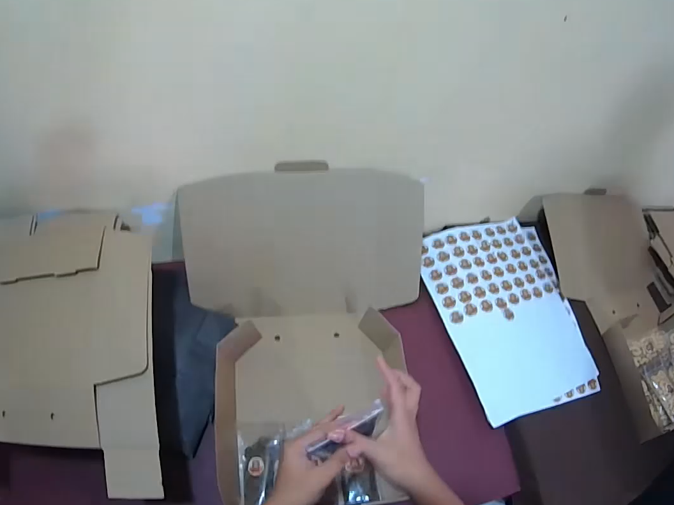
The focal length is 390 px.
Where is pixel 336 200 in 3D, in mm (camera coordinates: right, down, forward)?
(-2, -104, 778)

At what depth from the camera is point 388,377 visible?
44.6 cm

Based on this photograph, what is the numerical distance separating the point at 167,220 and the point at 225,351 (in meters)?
0.315

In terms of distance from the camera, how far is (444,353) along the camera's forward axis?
77.4cm

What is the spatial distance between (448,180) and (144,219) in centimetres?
69.8

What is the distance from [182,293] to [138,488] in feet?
1.465

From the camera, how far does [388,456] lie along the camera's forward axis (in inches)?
15.72

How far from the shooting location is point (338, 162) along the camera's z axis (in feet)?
2.474

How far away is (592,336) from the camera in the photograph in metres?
0.786

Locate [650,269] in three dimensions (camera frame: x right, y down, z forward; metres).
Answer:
(0.968, 0.058, 0.926)

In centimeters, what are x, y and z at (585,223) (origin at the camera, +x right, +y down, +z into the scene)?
(67.9, -7.9, 91.4)

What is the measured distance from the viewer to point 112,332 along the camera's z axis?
0.551 meters

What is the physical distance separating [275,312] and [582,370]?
0.700 meters

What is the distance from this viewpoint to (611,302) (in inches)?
33.44

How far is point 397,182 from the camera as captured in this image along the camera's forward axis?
780 mm

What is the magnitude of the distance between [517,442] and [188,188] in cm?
81.7

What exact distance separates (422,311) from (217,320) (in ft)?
1.430

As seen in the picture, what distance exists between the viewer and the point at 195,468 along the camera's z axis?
608 mm
